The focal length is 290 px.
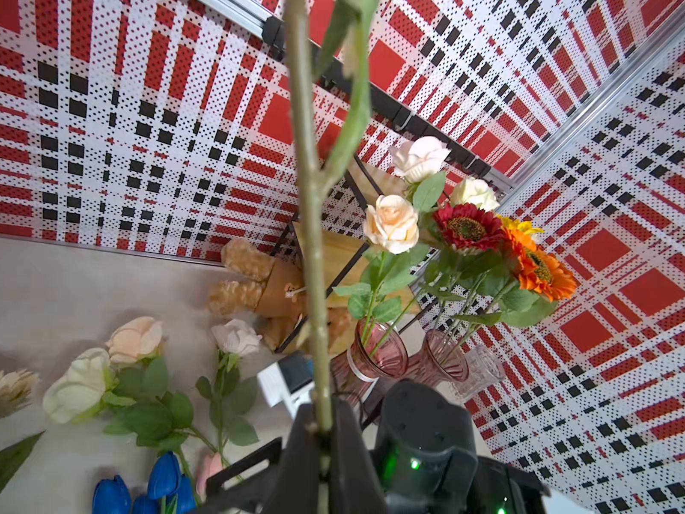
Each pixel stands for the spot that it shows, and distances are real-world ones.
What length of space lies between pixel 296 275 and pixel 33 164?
45.6cm

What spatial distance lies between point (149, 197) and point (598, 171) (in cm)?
100.2

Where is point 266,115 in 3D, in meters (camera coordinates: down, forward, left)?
(-0.227, 0.485, 0.132)

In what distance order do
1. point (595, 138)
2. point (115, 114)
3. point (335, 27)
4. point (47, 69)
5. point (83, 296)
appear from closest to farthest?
point (335, 27)
point (47, 69)
point (115, 114)
point (83, 296)
point (595, 138)

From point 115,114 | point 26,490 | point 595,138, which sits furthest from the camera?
point 595,138

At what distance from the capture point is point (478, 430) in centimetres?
86.2

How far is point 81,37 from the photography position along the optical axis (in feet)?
1.080

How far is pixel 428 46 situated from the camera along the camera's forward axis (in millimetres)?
497

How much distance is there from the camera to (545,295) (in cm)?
34.5

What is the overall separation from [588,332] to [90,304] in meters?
1.018

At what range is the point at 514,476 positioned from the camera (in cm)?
25.8

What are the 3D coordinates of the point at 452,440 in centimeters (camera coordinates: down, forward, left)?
(12.0, 21.0, -7.6)

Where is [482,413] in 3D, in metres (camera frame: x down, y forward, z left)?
(0.418, 0.864, -0.395)

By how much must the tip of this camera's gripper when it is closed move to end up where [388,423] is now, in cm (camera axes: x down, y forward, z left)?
(6.5, 12.0, -3.9)

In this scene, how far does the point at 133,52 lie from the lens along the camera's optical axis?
0.358 meters

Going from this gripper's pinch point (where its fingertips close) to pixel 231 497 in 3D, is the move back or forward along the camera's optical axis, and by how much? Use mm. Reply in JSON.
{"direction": "forward", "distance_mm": 112}

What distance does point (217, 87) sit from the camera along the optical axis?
1.397ft

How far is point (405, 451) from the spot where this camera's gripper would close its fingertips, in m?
0.140

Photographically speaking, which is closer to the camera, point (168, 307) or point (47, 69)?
point (47, 69)

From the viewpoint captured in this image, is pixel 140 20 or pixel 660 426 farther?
pixel 660 426

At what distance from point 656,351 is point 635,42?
619mm

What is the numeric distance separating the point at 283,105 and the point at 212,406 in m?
0.478

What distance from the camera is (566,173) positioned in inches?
30.98

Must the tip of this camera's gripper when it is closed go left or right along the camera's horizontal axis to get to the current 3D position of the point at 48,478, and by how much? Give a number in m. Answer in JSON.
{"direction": "left", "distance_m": 0.329}

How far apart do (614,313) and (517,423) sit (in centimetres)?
34.4

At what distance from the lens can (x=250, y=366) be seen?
0.533 metres

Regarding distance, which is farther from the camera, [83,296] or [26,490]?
[83,296]
